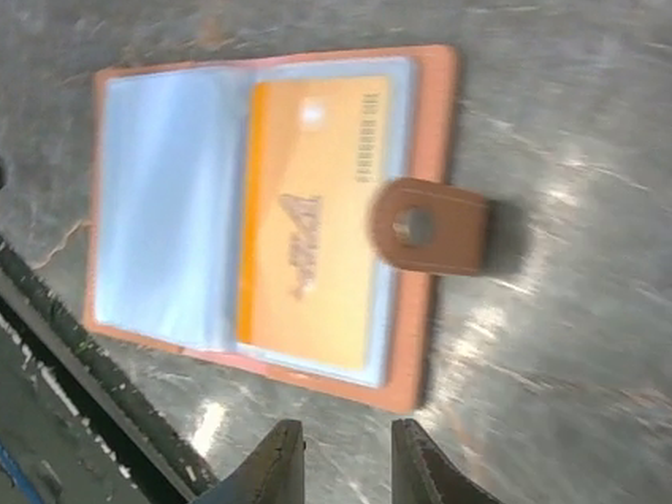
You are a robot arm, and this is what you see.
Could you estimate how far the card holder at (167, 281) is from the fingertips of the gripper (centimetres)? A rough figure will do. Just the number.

13

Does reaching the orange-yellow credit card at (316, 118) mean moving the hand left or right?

left

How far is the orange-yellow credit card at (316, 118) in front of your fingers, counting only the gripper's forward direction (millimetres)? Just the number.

106

